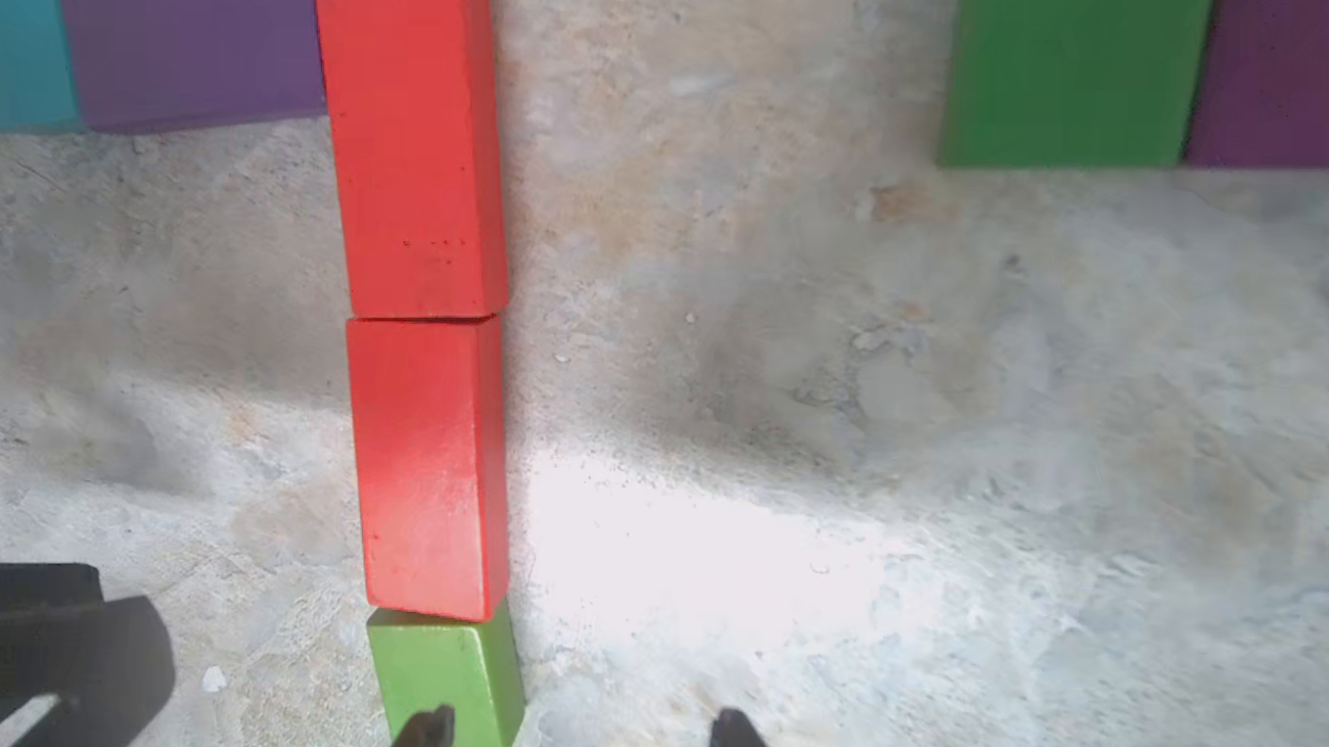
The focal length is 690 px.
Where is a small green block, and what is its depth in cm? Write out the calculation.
Position in the image: (445, 686)
Edges: (379, 685), (522, 680)
Span in the image = √((522 − 379)² + (685 − 680)²) = 143 px
Actual span ≈ 3.3 cm
Distance from the camera = focal length × actual span / span in the image = 690 × 3.3 / 143 = 15.9 cm
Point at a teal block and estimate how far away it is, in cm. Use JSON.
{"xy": [10, 45], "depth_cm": 14.9}
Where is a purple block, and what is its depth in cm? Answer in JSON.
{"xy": [197, 29], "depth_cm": 13.6}
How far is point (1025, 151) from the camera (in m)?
0.104
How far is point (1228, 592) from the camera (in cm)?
12.1
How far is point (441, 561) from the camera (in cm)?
14.7
